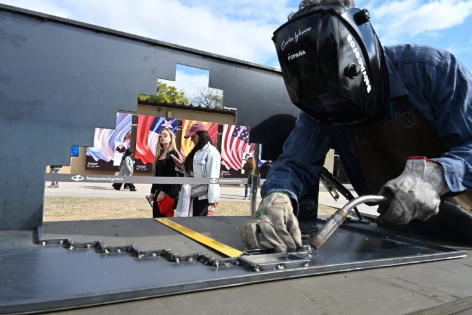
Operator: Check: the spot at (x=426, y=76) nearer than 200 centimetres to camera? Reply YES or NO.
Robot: YES
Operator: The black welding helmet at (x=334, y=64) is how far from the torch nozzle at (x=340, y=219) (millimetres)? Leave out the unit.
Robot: 360
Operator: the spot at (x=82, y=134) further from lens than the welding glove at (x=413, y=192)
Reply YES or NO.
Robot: YES
